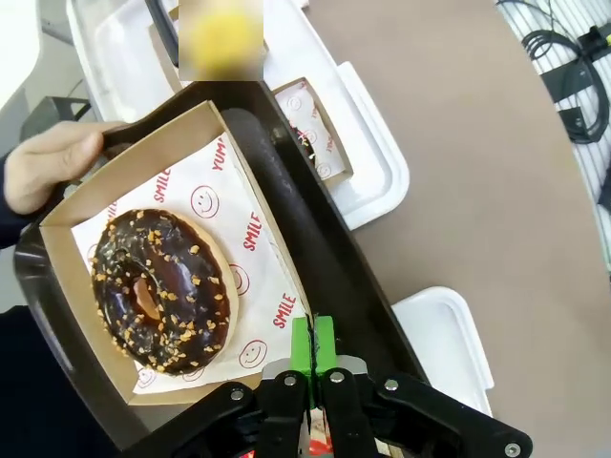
> Please tell me the depth of the chocolate nut-sprinkled donut located at 160,291 as seen from the camera. Report lengths in centimeters. Number only.
15.1
> What's the distance from my viewpoint to the spot at pixel 325,344 (centimeters)? Number only.
12.1
> Kindly provide the distance between the spot at pixel 289,55 and the spot at pixel 360,95. Report lengths in centimeters. Number only.
10.6
> Distance of the spot at pixel 401,233 from the lens (centimeters)? Number only.
41.5
> how far away is the spot at pixel 289,55 from the camera in this shot
Report lengths in centimeters. Number only.
39.4
> Guess how far the spot at pixel 15,208 is from the lens. Report lengths in centimeters. Number only.
18.6
> Range to the spot at pixel 360,95 (centimeters)? Number only.
37.6
